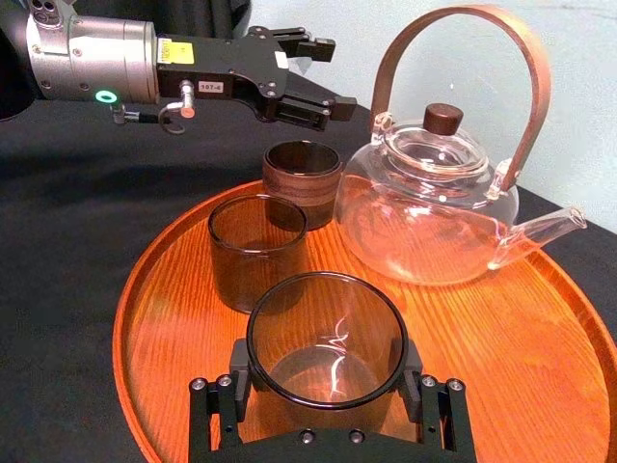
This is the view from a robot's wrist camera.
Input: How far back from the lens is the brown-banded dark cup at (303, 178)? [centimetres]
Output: 30.8 cm
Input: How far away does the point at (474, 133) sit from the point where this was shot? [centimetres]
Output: 49.0 cm
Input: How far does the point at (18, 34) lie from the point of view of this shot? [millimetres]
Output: 240 mm
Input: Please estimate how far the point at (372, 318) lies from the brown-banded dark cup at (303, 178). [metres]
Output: 0.153 m
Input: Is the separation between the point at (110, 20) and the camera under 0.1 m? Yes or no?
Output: No
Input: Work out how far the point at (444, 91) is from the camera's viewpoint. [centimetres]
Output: 50.7 cm
